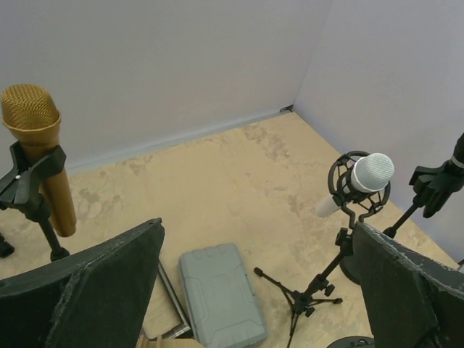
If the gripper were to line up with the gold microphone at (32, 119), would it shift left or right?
left
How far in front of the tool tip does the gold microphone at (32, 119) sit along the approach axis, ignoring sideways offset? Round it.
around 17 cm
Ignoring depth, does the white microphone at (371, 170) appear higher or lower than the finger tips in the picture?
higher
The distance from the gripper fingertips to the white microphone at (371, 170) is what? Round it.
around 28 cm
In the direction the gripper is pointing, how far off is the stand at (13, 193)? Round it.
around 12 cm
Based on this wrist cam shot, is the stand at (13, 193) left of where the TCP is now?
yes
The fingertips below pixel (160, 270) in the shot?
no
